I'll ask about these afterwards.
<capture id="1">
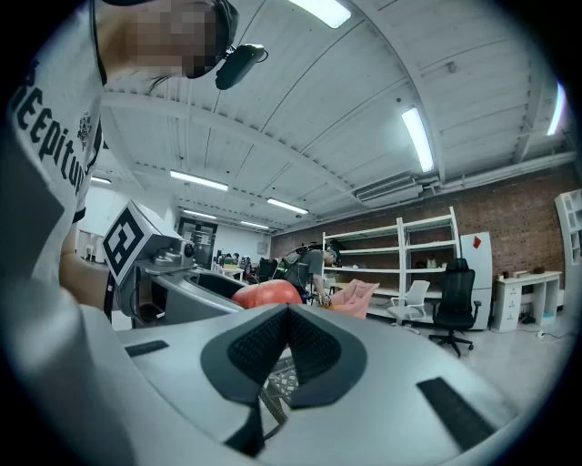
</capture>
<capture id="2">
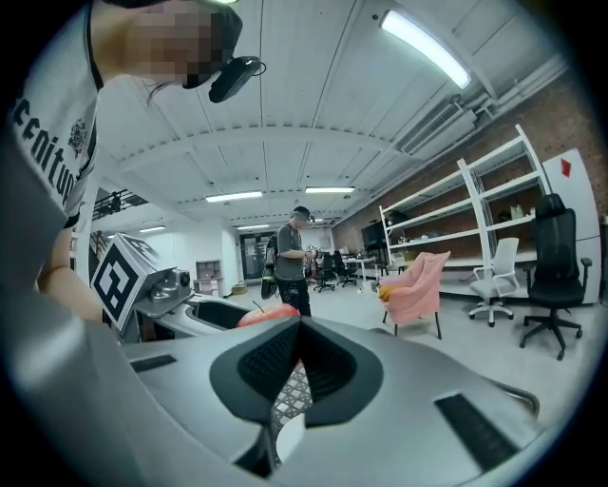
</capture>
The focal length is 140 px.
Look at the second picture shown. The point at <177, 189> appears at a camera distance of 7.6 feet.
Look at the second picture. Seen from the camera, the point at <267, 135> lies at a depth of 5.0 feet.
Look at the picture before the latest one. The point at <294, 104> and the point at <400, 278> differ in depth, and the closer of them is the point at <294, 104>.
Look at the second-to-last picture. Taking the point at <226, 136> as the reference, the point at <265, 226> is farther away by 10.0 feet.
